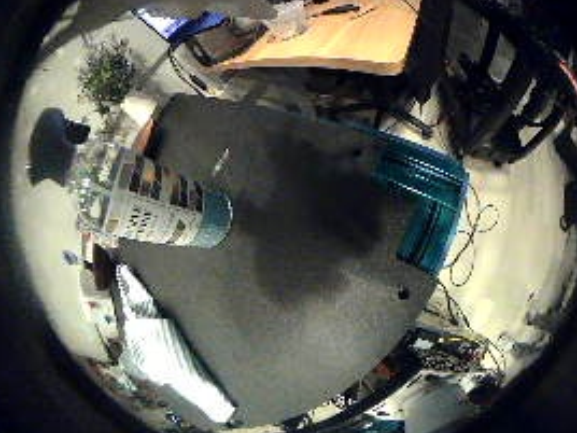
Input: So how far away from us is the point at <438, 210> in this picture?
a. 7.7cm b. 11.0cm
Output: b
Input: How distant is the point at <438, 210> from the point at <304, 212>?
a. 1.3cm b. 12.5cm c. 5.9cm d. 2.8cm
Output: b
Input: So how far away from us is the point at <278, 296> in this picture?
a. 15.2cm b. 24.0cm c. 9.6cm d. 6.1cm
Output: a
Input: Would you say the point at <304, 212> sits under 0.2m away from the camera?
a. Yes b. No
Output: a
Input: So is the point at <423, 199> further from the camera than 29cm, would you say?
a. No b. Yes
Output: a
